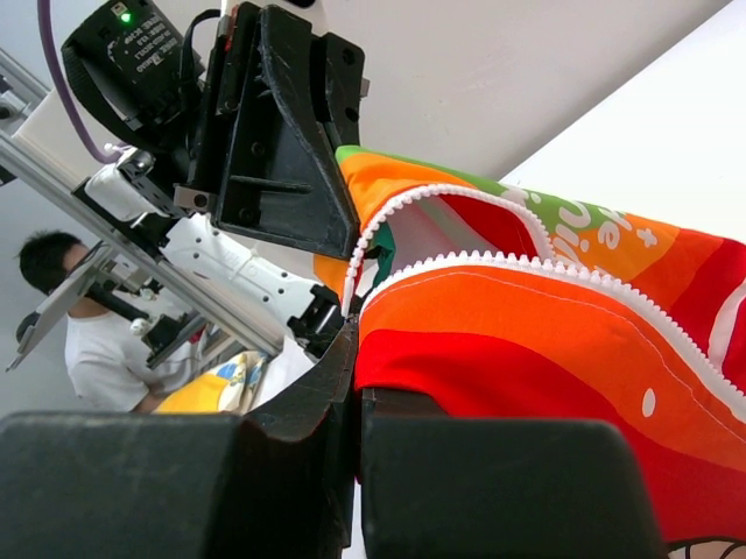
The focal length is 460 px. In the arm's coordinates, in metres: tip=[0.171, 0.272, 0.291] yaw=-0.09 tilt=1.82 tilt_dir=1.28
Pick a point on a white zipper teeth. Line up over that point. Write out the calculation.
White zipper teeth: at (381, 216)
Going straight down, the gripper lands: below the picture
Gap right in the picture ≈ 0.024 m
Gap up in the picture ≈ 0.022 m
Picture right, in the arm's axes = (cos(yaw), sin(yaw)) = (cos(-0.09), sin(-0.09)) = (0.996, -0.090)
Picture up, in the arm's axes = (-sin(yaw), cos(yaw)) = (0.090, 0.996)
Move = gap right · picture right + gap up · picture up = 0.024 · (0.996, -0.090) + 0.022 · (0.090, 0.996) = (0.026, 0.020) m
Goal = tip + move = (0.171, 0.272) + (0.026, 0.020) = (0.197, 0.292) m
Length of the move = √(0.026² + 0.020²) = 0.033 m
Lined up before the move (within 0.02 m)? 0.033 ≥ 0.02, so no
